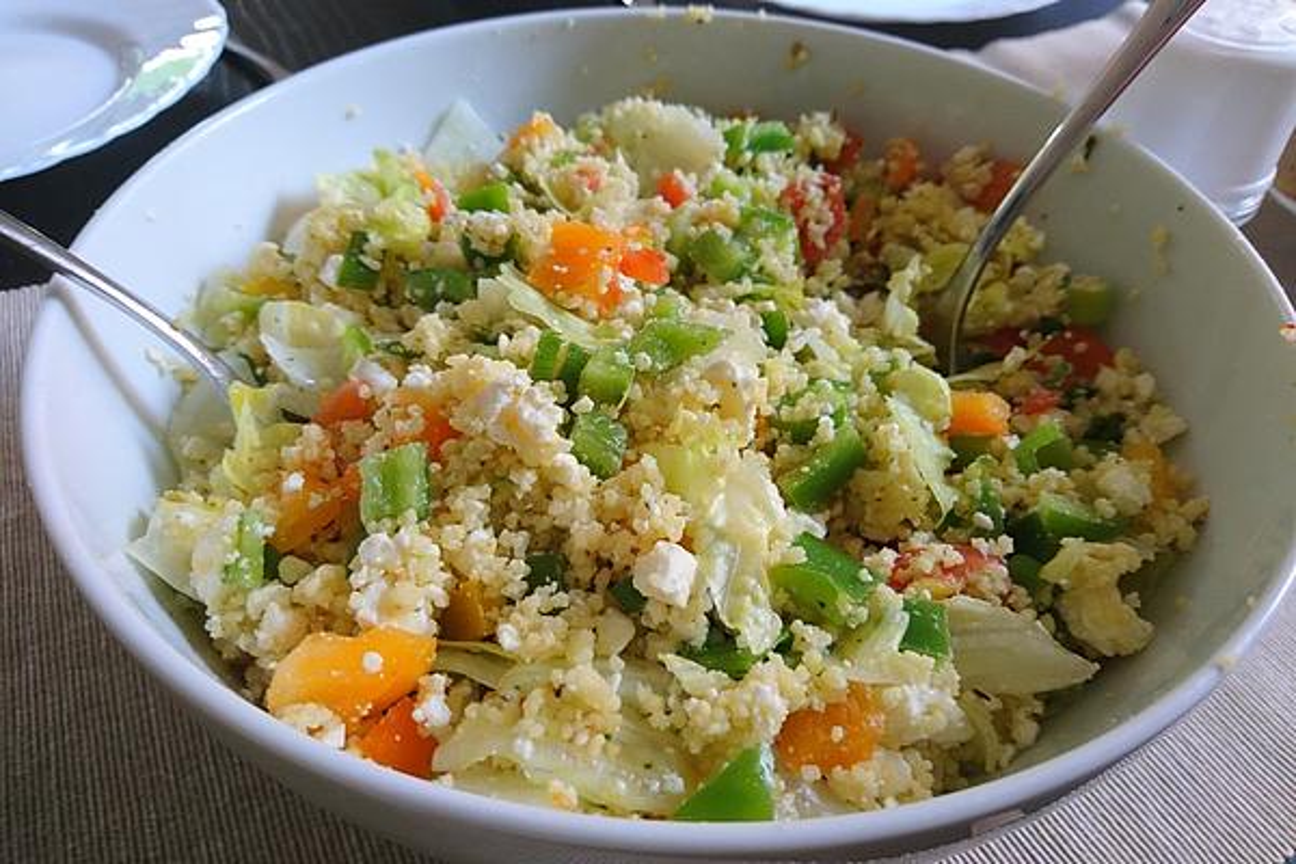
**Which one is farther, camera-wise: the red tomato piece at x=808, y=219 or the couscous salad?
A: the red tomato piece B: the couscous salad**
A

**Any idea how wide the green bell pepper piece at x=1059, y=525 is?**
1.2 centimeters

**What's the camera depth reading for the green bell pepper piece at x=1059, y=525?
A: 27.9 centimeters B: 40.5 centimeters**
B

**How big is the couscous salad along its longest side?
A: 30.3 centimeters B: 21.4 centimeters**
B

**gripper aperture needed for the red tomato piece at x=808, y=219?**
1.5 centimeters

**Give me the width of the diced vegetable at x=351, y=672, please.**
1.7 centimeters

**Estimate the actual length of the diced vegetable at x=351, y=672.
A: 3.2 centimeters B: 6.6 centimeters C: 13.8 centimeters D: 28.5 centimeters**
A

**Judging from the image, how far is the couscous salad at x=666, y=469 from the red tomato piece at x=808, y=219?
A: 18.5 centimeters B: 11.8 centimeters**
B

